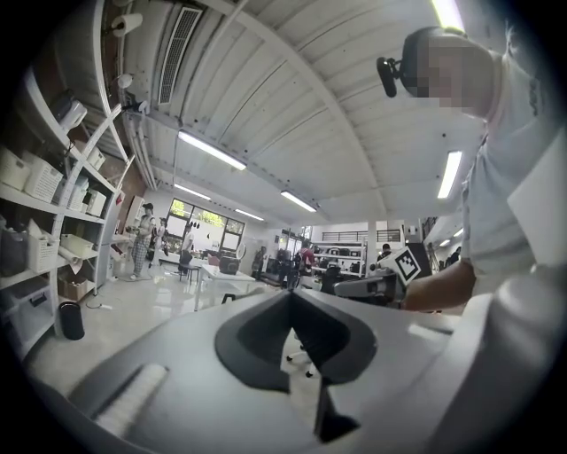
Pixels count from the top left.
(1) farther from camera: pixel <375, 121> than pixel <367, 262>? (Y/N)
Solution: N.
(2) Quick one: depth of pixel <377, 126>, in meters?
Solution: Approx. 1.30 m.
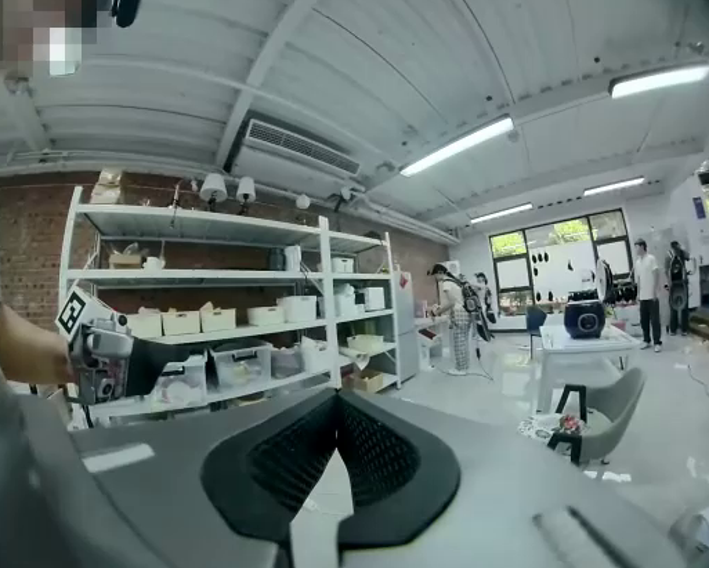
(3) farther from camera: pixel <170, 379> than pixel <267, 346>? (Y/N)
Solution: N.
(4) Quick one: depth of pixel <517, 340>, in meters?
Solution: Approx. 3.84 m.
